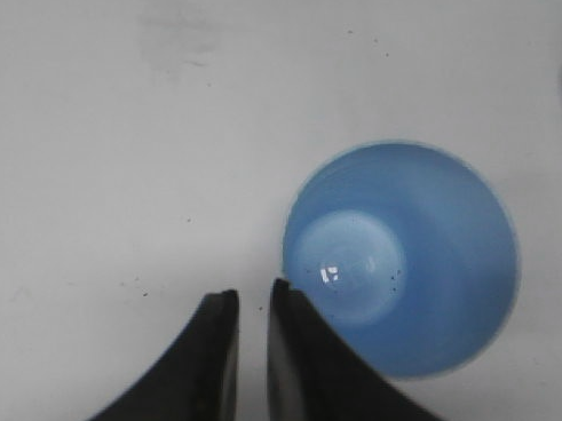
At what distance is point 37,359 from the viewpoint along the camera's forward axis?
23.9 centimetres

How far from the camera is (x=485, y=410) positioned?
0.832 feet

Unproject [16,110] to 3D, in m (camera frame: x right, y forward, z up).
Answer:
(-0.123, 0.255, 0.046)

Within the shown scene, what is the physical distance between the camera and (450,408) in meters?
0.25

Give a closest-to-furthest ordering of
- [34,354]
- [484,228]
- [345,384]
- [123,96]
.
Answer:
[345,384], [484,228], [34,354], [123,96]

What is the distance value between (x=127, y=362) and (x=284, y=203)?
3.89 inches

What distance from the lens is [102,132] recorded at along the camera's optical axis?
0.26m

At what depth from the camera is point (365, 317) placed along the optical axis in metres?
0.26

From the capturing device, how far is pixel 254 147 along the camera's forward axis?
0.26 m

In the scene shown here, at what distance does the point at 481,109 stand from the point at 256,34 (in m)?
0.12

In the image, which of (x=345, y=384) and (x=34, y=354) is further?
(x=34, y=354)

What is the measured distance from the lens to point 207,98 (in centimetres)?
26.6

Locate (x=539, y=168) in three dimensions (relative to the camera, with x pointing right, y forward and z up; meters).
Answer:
(0.122, 0.274, 0.020)

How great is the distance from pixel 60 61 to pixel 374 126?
0.502ft

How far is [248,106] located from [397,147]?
0.10 metres

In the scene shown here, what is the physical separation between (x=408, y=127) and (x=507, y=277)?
10.7 centimetres

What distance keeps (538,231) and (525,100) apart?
0.06m

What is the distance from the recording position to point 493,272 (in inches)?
7.55

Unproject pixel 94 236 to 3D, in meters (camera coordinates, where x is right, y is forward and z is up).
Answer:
(-0.084, 0.250, -0.012)

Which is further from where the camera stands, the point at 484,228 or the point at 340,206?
the point at 340,206

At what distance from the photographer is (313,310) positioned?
107 mm

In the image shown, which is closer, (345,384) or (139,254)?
(345,384)

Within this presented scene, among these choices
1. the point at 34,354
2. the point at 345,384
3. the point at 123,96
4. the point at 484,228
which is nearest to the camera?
the point at 345,384
